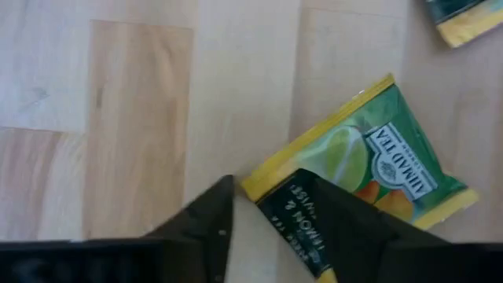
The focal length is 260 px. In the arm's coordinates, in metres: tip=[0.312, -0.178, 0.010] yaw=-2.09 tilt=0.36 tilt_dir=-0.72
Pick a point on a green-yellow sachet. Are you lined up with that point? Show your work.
Green-yellow sachet: at (361, 177)
Where the gripper would land: (277, 188)
Error right in the picture: about 0.035 m
Error up in the picture: about 0.006 m
Picture right, in the arm's axes = (cos(yaw), sin(yaw)) = (cos(-2.09), sin(-2.09)) = (-0.496, -0.868)
Picture up, in the arm's axes = (-sin(yaw), cos(yaw)) = (0.868, -0.496)
Move = error right * picture right + error up * picture up = 0.035 * (-0.496, -0.868) + 0.006 * (0.868, -0.496) = (-0.012, -0.033) m
Target = tip + move = (0.312, -0.178) + (-0.012, -0.033) = (0.300, -0.211) m
Distance to move = sqrt((-0.012)^2 + (-0.033)^2) = 0.035 m
Lined up (within 0.02 m)? 0.035 >= 0.02, so no
